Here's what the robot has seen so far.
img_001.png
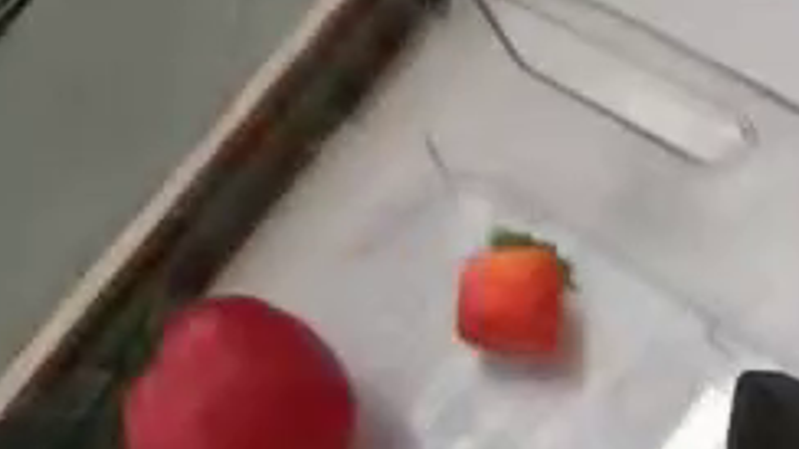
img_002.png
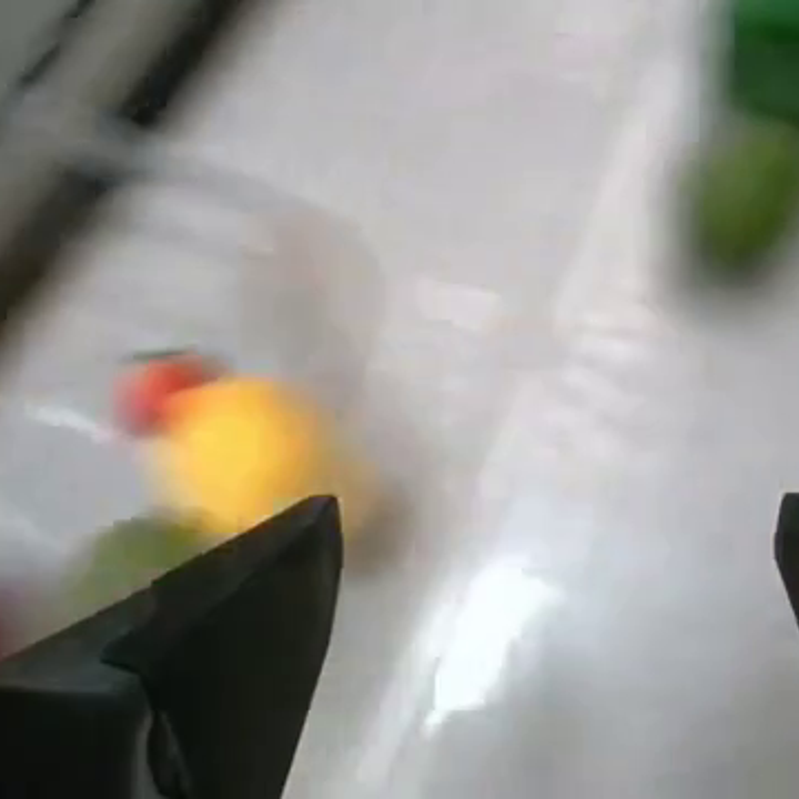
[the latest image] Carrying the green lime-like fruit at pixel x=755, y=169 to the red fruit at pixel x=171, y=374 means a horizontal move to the left in the frame.
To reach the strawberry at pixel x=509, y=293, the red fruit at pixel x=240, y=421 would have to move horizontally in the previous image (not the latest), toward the right.
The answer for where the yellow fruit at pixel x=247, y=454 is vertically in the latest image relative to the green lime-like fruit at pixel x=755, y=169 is down.
